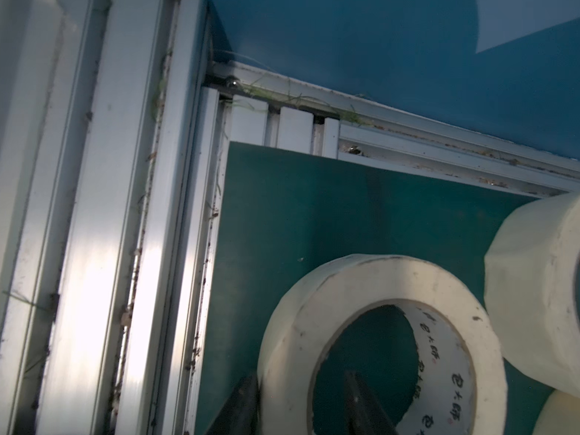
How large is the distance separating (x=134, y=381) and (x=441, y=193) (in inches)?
7.44

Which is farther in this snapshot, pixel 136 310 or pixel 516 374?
pixel 516 374

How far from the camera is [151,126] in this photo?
0.134 metres

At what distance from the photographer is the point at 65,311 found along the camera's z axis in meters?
0.117

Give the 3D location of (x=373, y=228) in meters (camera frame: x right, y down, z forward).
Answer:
(0.048, 0.006, 0.140)

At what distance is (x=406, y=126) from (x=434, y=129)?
0.024m

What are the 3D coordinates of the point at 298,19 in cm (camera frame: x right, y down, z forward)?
(0.5, -9.6, 13.2)

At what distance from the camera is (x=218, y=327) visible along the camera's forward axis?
123 mm

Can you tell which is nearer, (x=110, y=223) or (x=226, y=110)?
(x=110, y=223)

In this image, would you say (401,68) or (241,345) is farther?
(401,68)

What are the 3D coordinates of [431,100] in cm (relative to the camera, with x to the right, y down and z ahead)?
(9.9, -7.6, 16.9)

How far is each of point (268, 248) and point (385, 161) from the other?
3.95 inches

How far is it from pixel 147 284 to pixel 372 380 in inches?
4.87

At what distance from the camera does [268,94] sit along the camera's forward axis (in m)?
0.163

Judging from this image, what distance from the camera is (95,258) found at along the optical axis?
0.120m

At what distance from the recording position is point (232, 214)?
13.1 centimetres

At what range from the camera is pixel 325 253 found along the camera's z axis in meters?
0.134

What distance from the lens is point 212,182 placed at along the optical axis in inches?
5.68

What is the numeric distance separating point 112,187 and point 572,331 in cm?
23.7

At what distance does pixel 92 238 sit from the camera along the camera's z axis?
121 mm

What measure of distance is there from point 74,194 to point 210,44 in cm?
10.6
